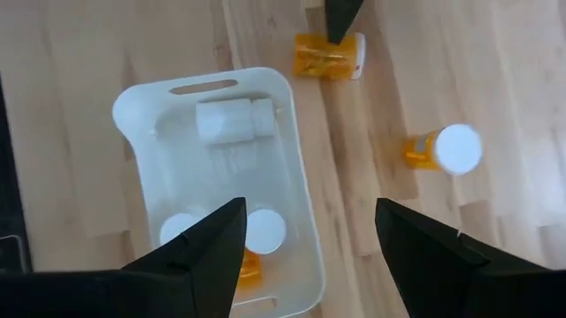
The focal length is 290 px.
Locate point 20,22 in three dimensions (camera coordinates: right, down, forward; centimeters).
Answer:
(-27.3, -14.1, 29.0)

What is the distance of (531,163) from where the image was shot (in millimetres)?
338

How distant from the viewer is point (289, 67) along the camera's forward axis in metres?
0.315

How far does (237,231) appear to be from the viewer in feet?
0.296

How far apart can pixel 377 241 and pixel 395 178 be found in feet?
0.240

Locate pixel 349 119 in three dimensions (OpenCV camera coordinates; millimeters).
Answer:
(69, -45, 319)

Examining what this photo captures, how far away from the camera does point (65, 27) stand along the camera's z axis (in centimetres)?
29.4

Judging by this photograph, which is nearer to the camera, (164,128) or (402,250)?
(402,250)

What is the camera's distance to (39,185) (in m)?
0.285

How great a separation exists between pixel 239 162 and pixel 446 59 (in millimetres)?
268

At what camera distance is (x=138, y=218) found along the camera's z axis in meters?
0.293

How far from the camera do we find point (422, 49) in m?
0.331

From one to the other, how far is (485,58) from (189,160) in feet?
1.185

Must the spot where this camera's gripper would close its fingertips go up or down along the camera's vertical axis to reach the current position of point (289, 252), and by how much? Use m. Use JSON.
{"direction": "down", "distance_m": 0.081}

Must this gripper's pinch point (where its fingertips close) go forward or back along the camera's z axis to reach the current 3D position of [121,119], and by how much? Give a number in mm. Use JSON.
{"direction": "forward", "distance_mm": 121}

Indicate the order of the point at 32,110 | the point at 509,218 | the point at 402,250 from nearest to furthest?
the point at 402,250 < the point at 32,110 < the point at 509,218

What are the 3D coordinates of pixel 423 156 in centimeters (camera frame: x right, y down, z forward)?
(13.6, -0.3, 28.5)

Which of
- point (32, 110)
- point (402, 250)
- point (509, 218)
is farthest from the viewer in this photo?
point (509, 218)

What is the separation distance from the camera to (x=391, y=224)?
0.298 feet

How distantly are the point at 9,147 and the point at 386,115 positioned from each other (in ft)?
1.292

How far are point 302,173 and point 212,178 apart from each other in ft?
0.309

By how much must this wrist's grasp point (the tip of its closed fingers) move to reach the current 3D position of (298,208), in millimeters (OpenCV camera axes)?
(1, 33, 200)

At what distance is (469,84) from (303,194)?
9.26 inches

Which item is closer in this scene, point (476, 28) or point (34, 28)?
point (34, 28)

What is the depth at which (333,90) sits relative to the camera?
319 millimetres

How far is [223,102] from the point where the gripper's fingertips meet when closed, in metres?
0.192

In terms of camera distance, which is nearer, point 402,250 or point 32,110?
point 402,250
